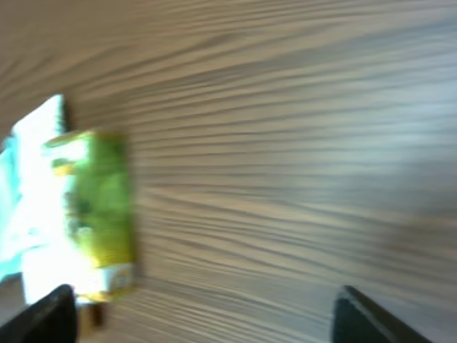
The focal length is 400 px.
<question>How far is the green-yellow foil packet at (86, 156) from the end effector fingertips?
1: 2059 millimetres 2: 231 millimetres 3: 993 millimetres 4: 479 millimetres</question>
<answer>2</answer>
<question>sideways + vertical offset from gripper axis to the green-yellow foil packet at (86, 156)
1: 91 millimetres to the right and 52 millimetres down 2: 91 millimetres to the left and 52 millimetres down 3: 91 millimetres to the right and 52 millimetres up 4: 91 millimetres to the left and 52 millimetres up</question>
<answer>2</answer>
